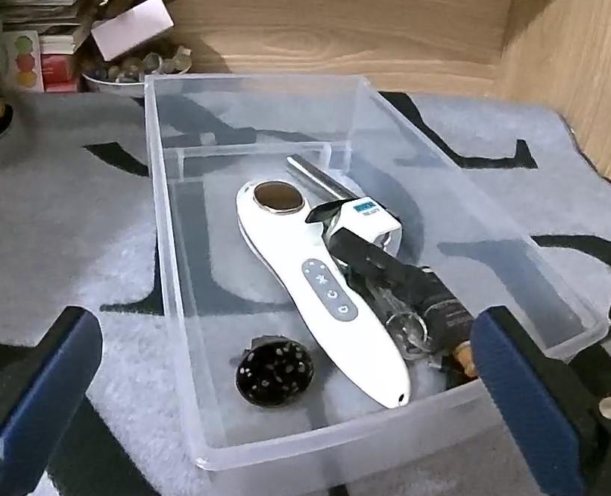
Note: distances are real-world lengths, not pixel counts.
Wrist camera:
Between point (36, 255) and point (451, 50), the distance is 0.520 metres.
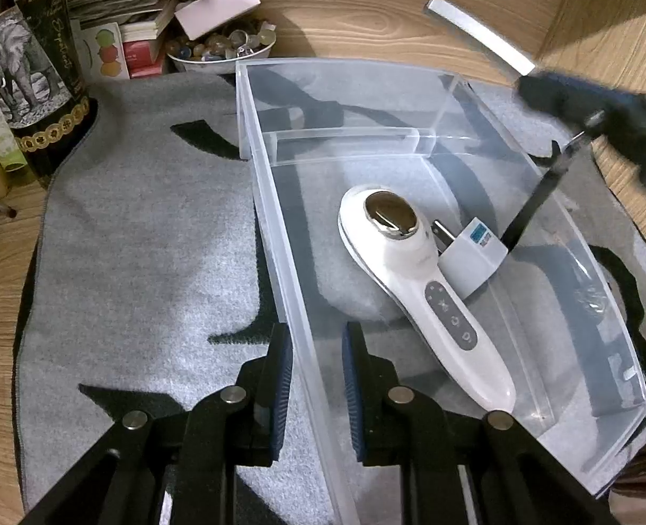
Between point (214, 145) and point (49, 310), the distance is 0.164 metres.
